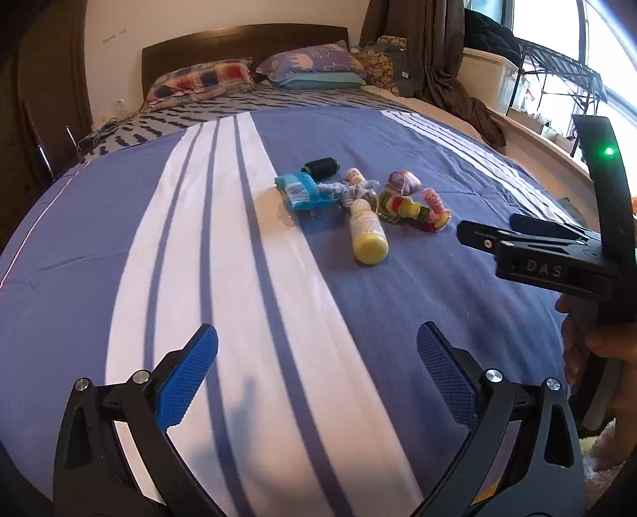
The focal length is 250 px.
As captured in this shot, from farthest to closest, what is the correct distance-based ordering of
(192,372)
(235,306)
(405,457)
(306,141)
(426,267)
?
(306,141) > (426,267) > (235,306) > (405,457) > (192,372)

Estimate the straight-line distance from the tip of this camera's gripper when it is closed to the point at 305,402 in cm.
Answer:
5.4

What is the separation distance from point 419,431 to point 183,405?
0.436 feet

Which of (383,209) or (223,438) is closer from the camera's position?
(223,438)

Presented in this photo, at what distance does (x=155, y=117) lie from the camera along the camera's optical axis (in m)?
0.869

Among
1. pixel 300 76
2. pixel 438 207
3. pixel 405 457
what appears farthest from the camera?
pixel 300 76

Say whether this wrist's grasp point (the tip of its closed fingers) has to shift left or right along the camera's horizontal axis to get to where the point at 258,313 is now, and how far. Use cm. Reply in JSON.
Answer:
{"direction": "left", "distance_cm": 4.6}

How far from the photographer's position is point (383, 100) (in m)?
1.020

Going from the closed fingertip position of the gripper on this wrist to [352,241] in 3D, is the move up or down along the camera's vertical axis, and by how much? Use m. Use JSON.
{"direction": "up", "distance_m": 0.048}

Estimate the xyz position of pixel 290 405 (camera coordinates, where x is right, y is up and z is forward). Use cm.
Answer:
(-1.8, -9.0, 12.9)

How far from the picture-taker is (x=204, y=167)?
1.203 feet

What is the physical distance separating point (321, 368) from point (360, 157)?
354 millimetres

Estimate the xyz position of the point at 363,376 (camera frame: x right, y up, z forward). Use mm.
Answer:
(28, -77, 144)

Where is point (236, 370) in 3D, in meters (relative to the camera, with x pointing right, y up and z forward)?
(-0.055, -0.076, 0.144)

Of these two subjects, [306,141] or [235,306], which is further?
[306,141]

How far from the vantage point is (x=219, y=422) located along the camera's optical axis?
117 mm

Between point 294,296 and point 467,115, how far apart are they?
121.1 cm

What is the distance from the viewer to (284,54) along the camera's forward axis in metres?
1.088

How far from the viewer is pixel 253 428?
11.7 cm

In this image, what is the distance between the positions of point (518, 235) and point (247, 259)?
215 mm

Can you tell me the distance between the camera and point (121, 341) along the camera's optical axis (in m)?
0.145

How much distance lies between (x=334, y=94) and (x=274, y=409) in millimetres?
1302

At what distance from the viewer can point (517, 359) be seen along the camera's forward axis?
142mm

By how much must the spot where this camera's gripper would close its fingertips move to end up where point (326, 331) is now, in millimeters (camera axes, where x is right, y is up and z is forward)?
(5, -18, 38)

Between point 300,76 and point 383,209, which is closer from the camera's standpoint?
point 383,209

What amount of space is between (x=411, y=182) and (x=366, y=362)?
179mm

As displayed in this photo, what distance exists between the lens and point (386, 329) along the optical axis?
170mm
